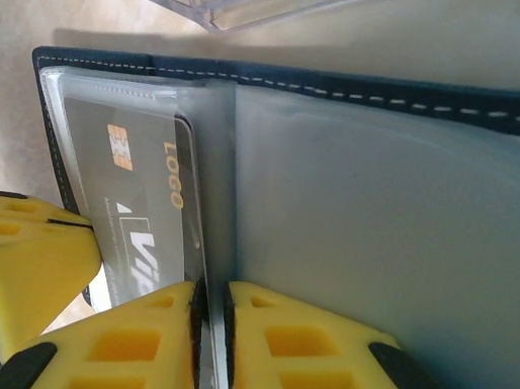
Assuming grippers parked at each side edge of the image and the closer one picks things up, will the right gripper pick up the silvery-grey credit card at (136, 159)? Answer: No
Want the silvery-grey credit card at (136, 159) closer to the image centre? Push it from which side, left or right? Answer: Left
